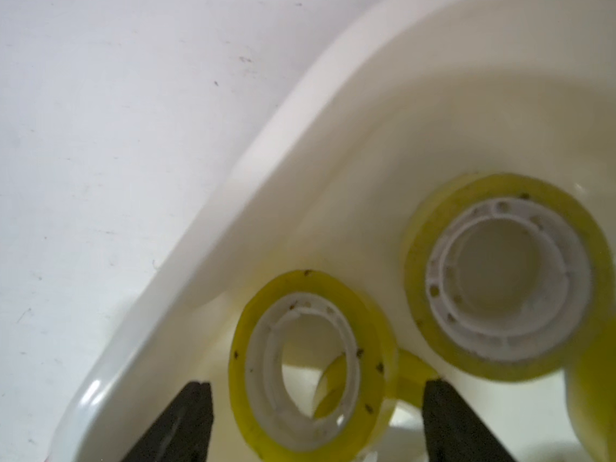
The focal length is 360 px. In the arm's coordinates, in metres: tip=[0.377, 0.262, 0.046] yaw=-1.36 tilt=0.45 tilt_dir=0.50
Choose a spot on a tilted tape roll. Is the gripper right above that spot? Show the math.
Tilted tape roll: at (309, 285)
Spot straight below the gripper: (328, 345)
Offset right in the image ≈ -0.004 m
Offset up in the image ≈ 0.025 m
Image right, in the arm's axes = (cos(yaw), sin(yaw)) = (cos(-1.36), sin(-1.36)) = (0.209, -0.978)
Image up, in the arm's axes = (-sin(yaw), cos(yaw)) = (0.978, 0.209)
Move = offset right × image right + offset up × image up = -0.004 × (0.209, -0.978) + 0.025 × (0.978, 0.209) = (0.024, 0.009) m
New position = tip + move = (0.377, 0.262) + (0.024, 0.009) = (0.401, 0.271) m
Distance to move = √(0.024² + 0.009²) = 0.026 m
Lined up (within 0.02 m)? 0.026 ≥ 0.02, so no
